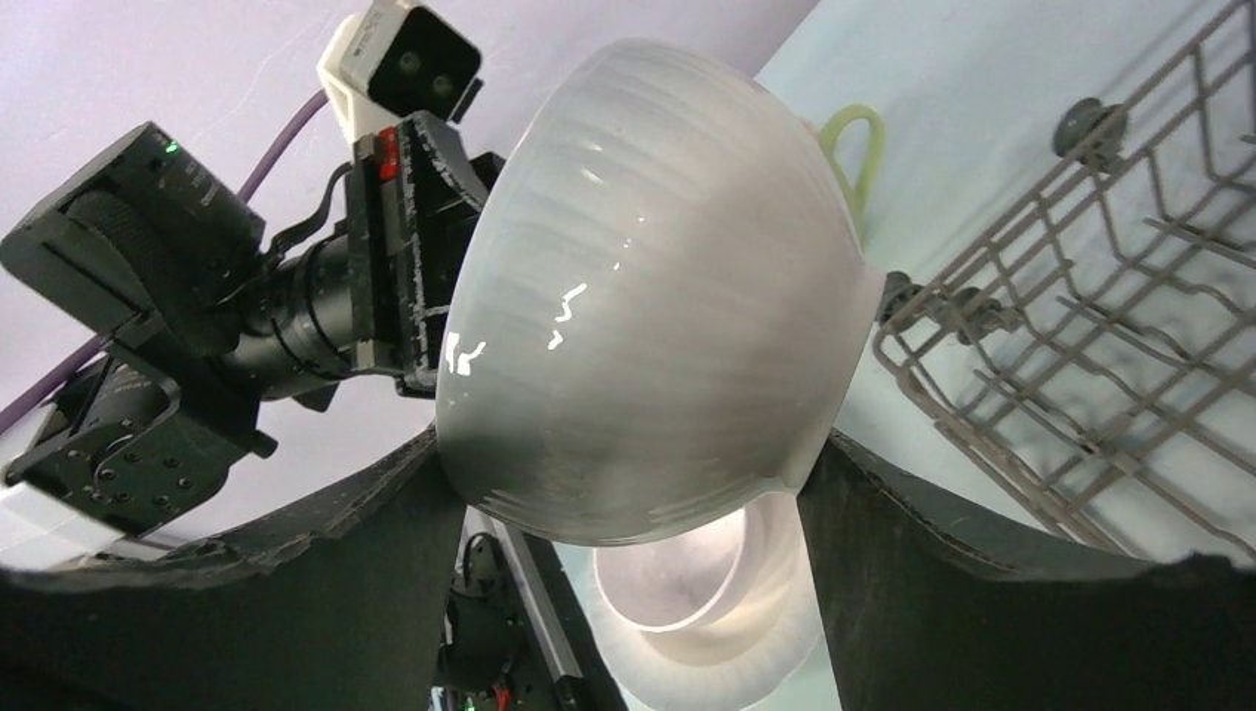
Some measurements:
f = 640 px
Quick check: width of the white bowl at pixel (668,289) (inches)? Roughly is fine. 3
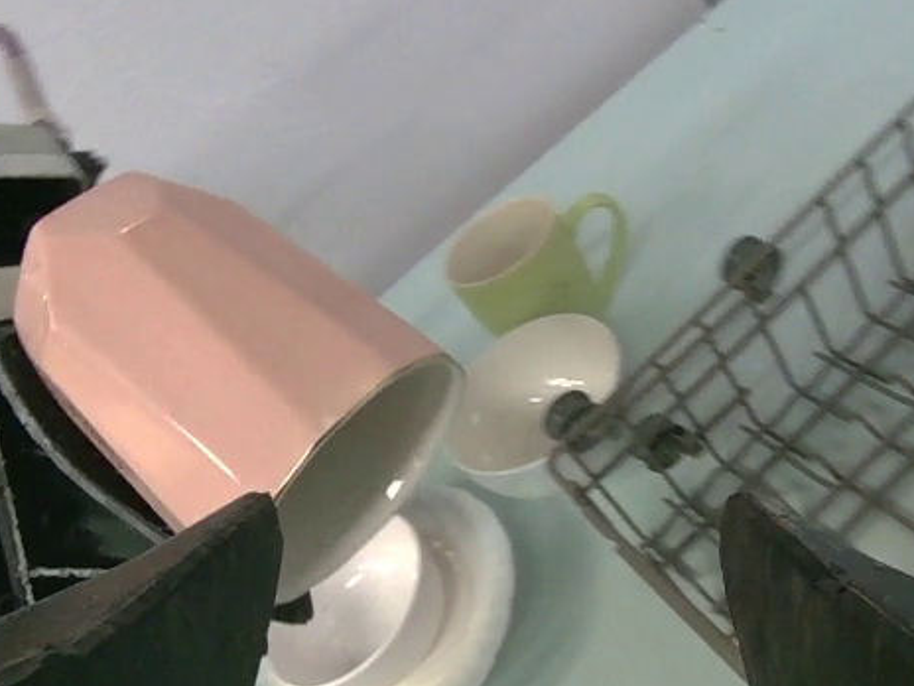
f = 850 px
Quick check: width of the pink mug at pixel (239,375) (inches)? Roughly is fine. 3
